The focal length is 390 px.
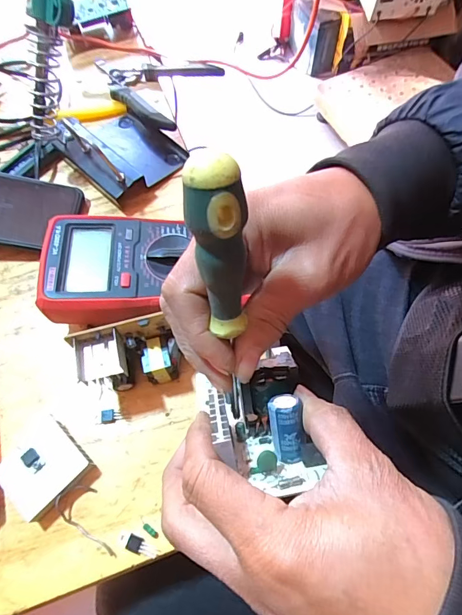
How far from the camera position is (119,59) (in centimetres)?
50.2

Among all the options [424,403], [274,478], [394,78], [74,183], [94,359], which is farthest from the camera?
[394,78]

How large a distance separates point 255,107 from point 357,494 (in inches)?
50.90

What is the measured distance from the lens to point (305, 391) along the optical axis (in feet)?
0.722

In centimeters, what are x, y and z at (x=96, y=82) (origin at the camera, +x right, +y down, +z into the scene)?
(-16.5, -27.8, 48.3)

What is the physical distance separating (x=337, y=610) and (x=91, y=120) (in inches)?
19.11

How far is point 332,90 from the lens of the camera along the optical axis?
1.149 meters

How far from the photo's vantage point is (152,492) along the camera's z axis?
292 millimetres

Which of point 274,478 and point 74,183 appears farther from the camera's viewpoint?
point 74,183

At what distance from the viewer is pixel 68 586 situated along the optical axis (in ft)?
0.881

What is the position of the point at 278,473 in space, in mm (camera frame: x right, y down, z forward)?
(25, 87, 204)

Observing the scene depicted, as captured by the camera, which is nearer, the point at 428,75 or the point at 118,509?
the point at 118,509

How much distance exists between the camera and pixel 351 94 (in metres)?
1.142

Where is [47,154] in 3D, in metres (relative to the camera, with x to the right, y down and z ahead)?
(-0.197, -0.164, 0.420)

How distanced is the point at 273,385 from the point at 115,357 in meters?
0.121

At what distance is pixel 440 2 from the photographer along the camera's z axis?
3.677ft

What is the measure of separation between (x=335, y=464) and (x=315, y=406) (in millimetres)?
34

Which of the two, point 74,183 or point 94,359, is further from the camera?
point 74,183

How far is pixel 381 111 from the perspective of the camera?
1133 mm

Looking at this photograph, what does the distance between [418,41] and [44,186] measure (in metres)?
1.319

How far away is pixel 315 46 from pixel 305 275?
135.9cm

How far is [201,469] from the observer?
0.577ft

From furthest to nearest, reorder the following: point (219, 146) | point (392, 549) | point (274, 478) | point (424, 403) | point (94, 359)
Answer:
1. point (219, 146)
2. point (424, 403)
3. point (94, 359)
4. point (274, 478)
5. point (392, 549)
